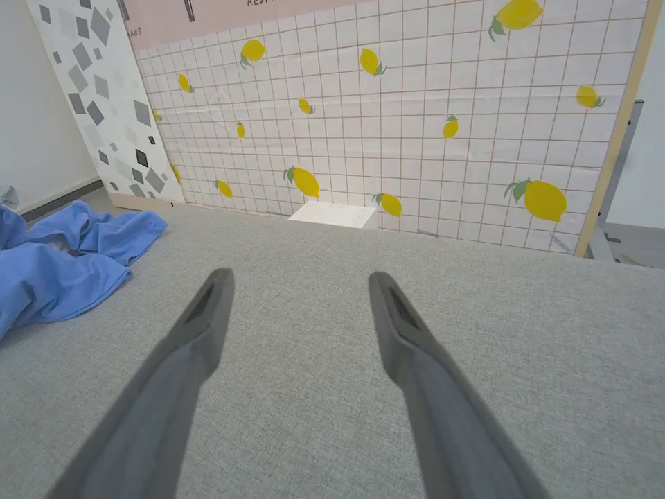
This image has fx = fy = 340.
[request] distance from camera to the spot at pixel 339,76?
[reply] around 82.3 centimeters
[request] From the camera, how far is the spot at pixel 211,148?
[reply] around 110.5 centimeters
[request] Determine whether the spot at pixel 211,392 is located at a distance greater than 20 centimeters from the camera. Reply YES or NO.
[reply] YES
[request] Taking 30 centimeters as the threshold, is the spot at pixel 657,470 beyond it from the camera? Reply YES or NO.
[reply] NO
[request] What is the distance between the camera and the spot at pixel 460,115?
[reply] around 76.7 centimeters
